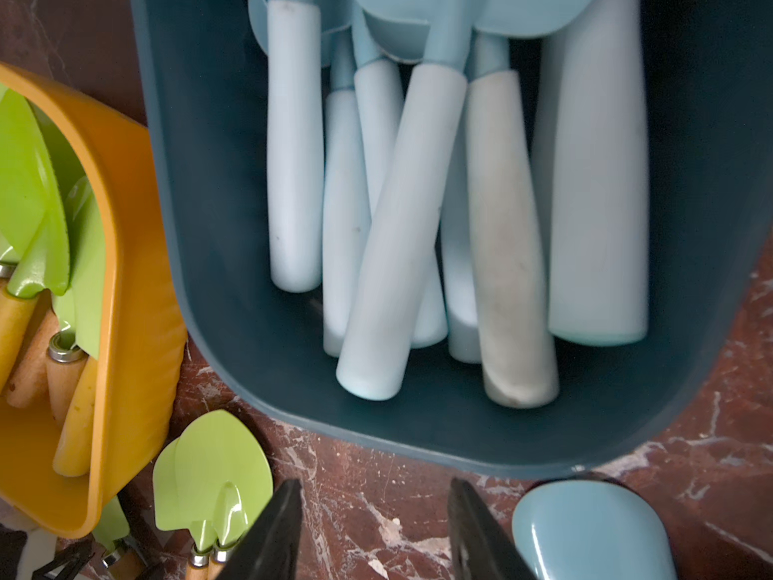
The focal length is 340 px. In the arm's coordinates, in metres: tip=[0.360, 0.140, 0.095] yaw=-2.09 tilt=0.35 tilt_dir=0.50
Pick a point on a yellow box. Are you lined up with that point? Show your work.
Yellow box: pixel (5, 450)
Spot straight below the gripper: (396, 437)
Error right in the image ≈ -0.270 m
Error up in the image ≈ -0.078 m
Image right, in the arm's axes = (cos(yaw), sin(yaw)) = (cos(-2.09), sin(-2.09)) = (-0.496, -0.868)
Image up, in the arm's axes = (-sin(yaw), cos(yaw)) = (0.868, -0.496)
Move = error right × image right + error up × image up = -0.270 × (-0.496, -0.868) + (-0.078) × (0.868, -0.496) = (0.066, 0.273) m
Target = tip + move = (0.360, 0.140) + (0.066, 0.273) = (0.426, 0.413) m
Length of the move = √(0.066² + 0.273²) = 0.281 m
Lined up (within 0.02 m)? 0.281 ≥ 0.02, so no
